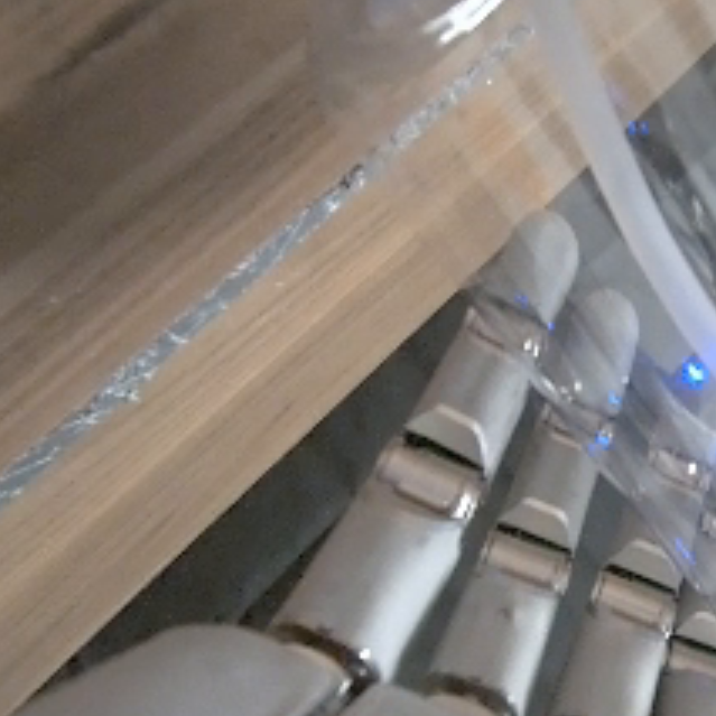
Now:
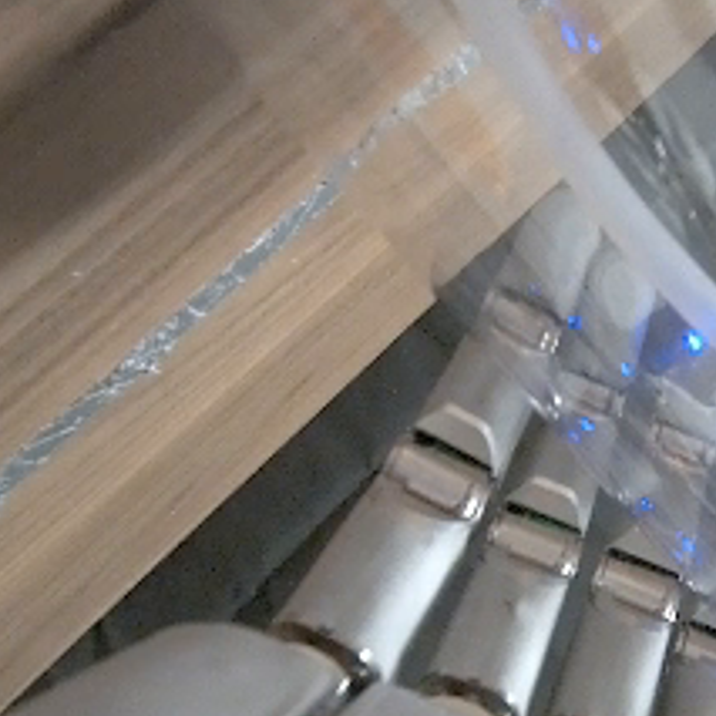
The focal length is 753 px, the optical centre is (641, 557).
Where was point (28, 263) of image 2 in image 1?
[3, 290]
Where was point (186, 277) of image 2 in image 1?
[168, 303]
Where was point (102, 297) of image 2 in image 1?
[80, 324]
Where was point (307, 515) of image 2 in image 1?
[290, 544]
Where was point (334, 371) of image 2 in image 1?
[317, 397]
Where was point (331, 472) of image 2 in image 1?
[312, 504]
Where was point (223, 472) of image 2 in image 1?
[204, 501]
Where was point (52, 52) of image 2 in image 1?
[29, 72]
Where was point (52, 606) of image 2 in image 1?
[25, 641]
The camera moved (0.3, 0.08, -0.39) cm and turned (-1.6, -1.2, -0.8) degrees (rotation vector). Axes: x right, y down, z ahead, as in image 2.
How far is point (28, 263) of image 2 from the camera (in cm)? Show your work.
Same point in image 1: (3, 290)
Lens distortion: small, but non-square pixels can throw off triangulation
Depth by eye ≈ 16.4 cm
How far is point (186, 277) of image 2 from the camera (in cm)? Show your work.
Same point in image 1: (168, 303)
Lens distortion: small, but non-square pixels can throw off triangulation
Depth by eye ≈ 22.2 cm
